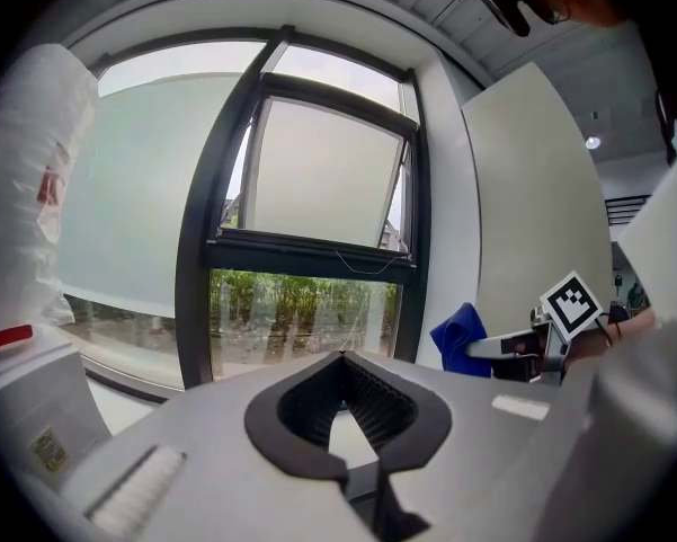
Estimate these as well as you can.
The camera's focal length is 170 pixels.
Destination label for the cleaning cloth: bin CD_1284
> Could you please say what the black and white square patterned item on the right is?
It is a printed fiducial marker tag.
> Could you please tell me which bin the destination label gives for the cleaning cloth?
CD_1284
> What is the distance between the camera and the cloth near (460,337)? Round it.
The z-distance from the camera to the cloth near (460,337) is 20 cm.
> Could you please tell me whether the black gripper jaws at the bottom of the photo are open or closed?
The gripper's jaws are closed, with their tips together.
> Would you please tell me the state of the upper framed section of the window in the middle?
Tilted open
